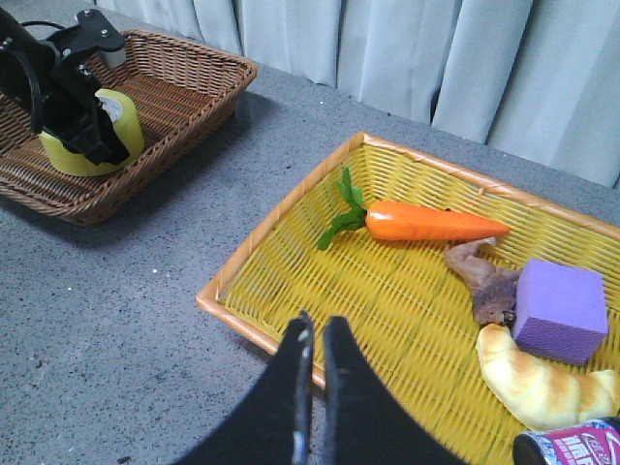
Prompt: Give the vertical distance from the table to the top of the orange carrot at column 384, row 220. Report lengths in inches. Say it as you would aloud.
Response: two inches

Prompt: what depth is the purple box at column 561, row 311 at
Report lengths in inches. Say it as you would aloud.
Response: fifteen inches

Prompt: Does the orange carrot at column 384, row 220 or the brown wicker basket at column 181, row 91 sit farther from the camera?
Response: the brown wicker basket

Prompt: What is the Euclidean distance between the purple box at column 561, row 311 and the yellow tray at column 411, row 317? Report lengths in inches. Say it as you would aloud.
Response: five inches

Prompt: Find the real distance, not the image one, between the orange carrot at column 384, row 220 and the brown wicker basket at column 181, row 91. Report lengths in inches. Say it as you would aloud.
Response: fifteen inches

